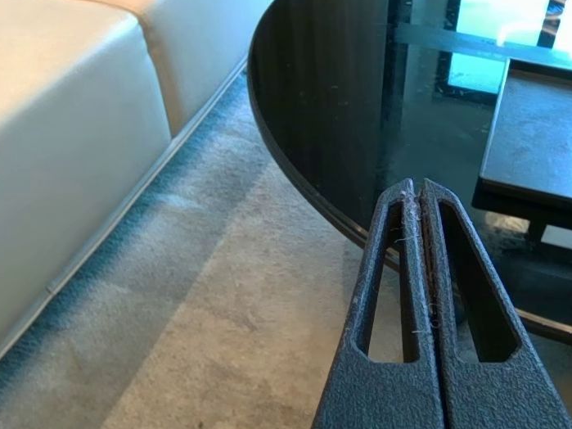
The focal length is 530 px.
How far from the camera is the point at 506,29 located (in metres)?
0.741

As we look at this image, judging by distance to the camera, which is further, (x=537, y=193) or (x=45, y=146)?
(x=45, y=146)

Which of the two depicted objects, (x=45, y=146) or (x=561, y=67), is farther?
(x=45, y=146)

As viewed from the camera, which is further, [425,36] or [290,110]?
[425,36]

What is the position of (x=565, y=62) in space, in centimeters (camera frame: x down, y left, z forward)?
(-20.6, -37.5, 67.7)

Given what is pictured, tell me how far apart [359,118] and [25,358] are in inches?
27.82

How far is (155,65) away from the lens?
3.251 feet

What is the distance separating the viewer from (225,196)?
1180 millimetres

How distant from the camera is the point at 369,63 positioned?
2.268ft

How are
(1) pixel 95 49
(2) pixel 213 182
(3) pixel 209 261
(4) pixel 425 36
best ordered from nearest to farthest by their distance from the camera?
(4) pixel 425 36, (1) pixel 95 49, (3) pixel 209 261, (2) pixel 213 182

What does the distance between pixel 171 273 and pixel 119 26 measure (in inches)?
17.18

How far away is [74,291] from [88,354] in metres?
0.148

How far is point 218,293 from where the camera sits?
1.002m

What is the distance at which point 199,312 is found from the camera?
97.8 cm

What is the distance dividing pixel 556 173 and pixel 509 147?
5.7cm

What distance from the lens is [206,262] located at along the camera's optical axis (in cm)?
105.9

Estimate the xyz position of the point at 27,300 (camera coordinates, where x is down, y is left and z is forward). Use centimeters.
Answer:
(12.2, 35.9, 81.7)

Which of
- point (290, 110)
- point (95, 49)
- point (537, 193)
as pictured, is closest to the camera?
point (537, 193)

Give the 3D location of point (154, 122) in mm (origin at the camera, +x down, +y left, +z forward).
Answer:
(-166, 234, 1029)

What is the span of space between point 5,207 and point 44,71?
0.614ft

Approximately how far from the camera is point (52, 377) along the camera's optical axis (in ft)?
3.027

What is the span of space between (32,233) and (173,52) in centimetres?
41.1

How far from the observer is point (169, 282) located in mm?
1034
